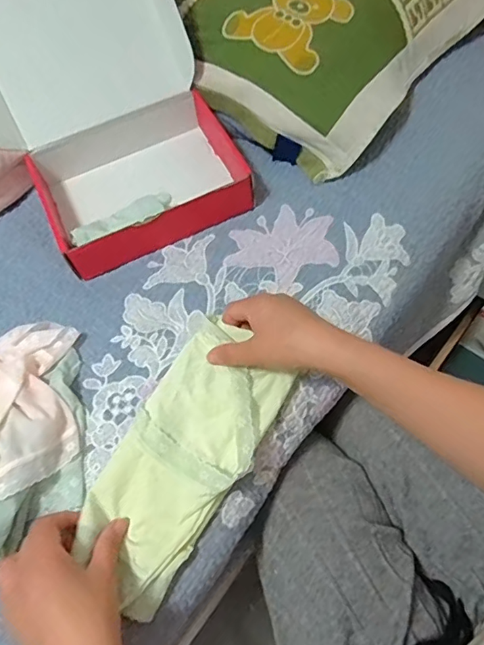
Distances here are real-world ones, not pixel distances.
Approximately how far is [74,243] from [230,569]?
0.40 metres

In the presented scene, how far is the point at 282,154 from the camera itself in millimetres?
577

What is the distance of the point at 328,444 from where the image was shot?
0.52m

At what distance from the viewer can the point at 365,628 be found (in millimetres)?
406

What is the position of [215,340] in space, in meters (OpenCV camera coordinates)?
(-0.024, 0.018, 0.457)

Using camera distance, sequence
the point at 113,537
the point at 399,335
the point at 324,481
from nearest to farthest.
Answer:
the point at 113,537, the point at 324,481, the point at 399,335

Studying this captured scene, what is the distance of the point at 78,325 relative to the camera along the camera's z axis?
500mm

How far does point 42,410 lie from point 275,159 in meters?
0.37

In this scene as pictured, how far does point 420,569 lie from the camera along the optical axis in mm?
487

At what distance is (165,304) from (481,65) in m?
0.52

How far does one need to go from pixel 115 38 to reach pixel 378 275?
14.77 inches

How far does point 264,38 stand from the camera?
1.803 feet

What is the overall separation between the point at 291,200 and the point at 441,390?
0.28 metres

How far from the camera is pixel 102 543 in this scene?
371 millimetres

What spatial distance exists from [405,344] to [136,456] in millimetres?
420

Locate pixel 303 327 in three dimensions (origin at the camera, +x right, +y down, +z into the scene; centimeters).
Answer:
(4.9, 0.6, 40.2)

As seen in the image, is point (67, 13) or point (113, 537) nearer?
point (113, 537)

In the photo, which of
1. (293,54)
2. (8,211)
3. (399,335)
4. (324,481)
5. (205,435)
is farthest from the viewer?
(399,335)

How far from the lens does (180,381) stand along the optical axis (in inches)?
17.50

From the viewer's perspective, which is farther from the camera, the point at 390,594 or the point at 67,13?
the point at 67,13

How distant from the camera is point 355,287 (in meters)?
0.51

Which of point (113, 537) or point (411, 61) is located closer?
point (113, 537)

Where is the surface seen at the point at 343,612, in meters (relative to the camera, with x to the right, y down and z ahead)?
(0.086, 0.247, 0.403)
